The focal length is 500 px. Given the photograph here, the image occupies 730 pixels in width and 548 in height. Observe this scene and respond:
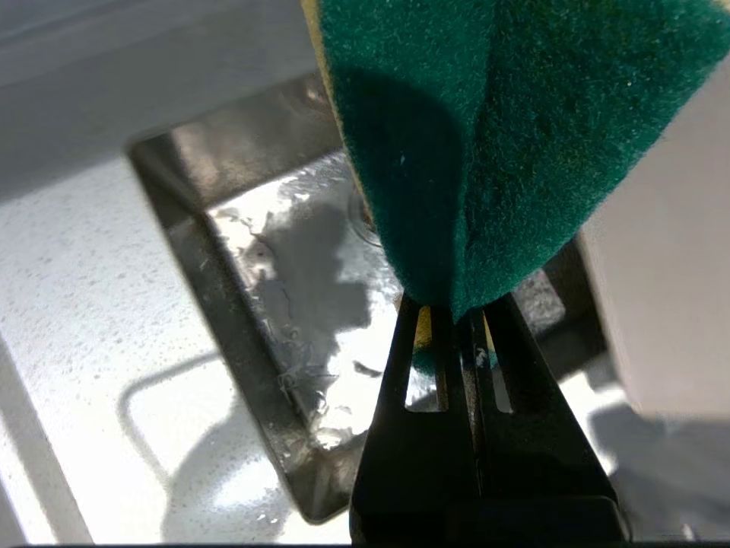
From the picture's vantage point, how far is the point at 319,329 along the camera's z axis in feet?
2.305

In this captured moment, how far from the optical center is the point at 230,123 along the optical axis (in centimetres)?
54.3

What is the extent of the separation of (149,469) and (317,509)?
0.495ft

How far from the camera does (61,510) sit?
412 millimetres

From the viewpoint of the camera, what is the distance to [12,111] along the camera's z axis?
0.488 m

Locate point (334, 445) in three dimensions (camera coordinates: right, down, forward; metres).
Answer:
(-0.039, 0.229, 0.666)

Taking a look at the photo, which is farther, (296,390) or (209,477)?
(296,390)

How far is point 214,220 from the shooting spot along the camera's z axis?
2.362 ft

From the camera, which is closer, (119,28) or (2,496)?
(2,496)

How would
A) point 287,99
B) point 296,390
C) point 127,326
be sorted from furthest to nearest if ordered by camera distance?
point 296,390
point 287,99
point 127,326

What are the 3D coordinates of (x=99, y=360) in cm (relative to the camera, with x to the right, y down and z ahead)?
(-22.9, 7.5, 45.2)

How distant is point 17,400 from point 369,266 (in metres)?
0.428

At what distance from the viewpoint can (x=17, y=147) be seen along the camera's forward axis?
0.482 metres

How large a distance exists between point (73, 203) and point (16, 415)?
18.7 centimetres

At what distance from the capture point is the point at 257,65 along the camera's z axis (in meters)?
0.517

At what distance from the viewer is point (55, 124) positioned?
1.603 ft

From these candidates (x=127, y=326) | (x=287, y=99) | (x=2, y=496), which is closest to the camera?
(x=2, y=496)

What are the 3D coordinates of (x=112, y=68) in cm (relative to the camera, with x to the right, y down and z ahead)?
(-24.2, -19.7, 50.2)

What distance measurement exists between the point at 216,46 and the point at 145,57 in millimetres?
67

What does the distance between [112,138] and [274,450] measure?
0.329m

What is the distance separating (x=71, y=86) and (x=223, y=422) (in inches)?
13.65

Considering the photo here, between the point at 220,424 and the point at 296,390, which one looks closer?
the point at 220,424

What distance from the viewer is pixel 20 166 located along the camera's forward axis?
47.9 cm
